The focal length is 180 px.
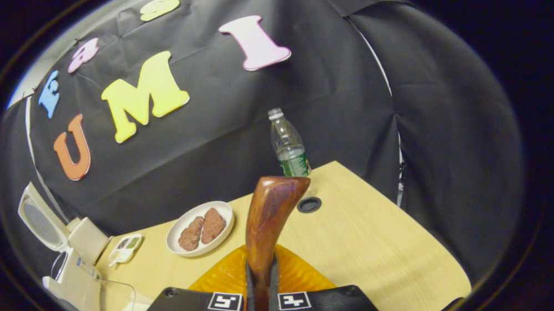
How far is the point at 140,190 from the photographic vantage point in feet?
1.742

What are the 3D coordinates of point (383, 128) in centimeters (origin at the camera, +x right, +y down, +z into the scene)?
(45.6, -14.3, 65.4)

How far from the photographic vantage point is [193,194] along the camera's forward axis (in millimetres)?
589

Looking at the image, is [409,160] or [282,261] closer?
[282,261]

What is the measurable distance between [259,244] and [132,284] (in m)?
0.455

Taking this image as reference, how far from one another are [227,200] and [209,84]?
1.554ft

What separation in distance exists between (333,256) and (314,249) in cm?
3.8

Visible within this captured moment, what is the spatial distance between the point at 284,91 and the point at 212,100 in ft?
0.776

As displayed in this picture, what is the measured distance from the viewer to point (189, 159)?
0.559 m

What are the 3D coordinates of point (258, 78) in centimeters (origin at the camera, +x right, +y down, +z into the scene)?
(-5.4, -29.3, 53.8)

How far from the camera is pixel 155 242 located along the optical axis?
368 millimetres

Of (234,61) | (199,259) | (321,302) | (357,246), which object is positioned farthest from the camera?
(234,61)

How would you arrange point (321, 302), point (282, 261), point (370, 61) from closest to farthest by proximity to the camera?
point (321, 302), point (282, 261), point (370, 61)

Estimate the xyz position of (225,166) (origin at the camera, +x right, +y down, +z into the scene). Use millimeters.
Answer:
(-176, 41, 594)

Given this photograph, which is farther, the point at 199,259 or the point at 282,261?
the point at 199,259

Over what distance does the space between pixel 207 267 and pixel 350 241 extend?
26.7cm

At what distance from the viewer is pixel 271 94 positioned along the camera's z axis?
1.844 ft

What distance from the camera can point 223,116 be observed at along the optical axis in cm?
55.2

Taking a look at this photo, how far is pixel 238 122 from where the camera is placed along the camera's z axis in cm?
56.6

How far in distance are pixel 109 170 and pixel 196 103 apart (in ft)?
1.585

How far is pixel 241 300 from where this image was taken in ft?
0.171

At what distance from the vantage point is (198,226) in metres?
0.378
